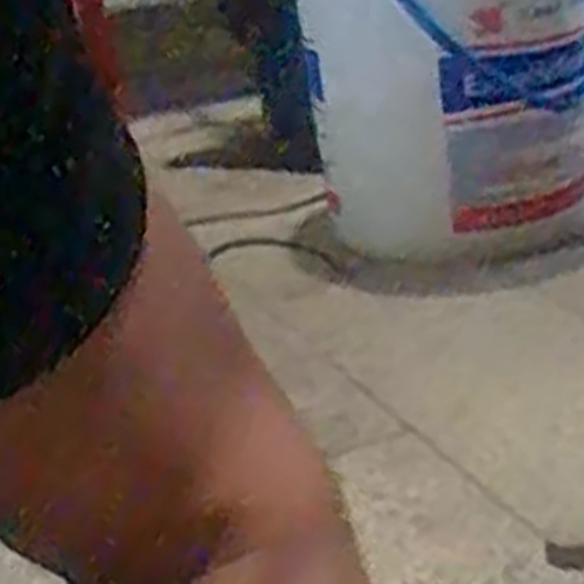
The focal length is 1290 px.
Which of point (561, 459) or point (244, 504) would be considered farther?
point (561, 459)

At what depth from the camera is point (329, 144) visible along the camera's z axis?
120.5cm

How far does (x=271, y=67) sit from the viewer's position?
1218 millimetres

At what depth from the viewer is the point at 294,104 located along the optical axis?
47.74 inches

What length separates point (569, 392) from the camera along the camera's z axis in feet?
2.953

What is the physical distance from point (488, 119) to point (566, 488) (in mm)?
383

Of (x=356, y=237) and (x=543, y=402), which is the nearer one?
(x=543, y=402)

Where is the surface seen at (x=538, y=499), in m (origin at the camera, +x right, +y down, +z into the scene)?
(0.154, 0.130, 0.804)

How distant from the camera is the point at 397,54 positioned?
107.8 cm

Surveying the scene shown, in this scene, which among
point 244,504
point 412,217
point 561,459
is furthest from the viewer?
point 412,217

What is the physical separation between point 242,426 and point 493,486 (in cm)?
52.6

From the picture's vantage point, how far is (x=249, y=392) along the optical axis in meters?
0.336

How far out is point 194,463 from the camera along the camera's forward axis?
1.032ft

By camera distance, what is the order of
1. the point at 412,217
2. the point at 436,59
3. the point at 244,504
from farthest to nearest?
the point at 412,217 → the point at 436,59 → the point at 244,504

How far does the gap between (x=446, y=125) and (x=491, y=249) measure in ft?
0.406

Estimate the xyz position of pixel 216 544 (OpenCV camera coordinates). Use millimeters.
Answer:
(-17, 59, 306)

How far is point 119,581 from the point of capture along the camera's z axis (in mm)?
321

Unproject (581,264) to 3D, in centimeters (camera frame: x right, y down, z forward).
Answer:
(25.3, -2.4, 110.9)

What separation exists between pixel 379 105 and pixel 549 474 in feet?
1.398

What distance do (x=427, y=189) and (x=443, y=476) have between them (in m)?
0.353

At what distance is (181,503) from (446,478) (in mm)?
556

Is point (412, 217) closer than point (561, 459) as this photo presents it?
No

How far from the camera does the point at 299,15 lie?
1.159 m
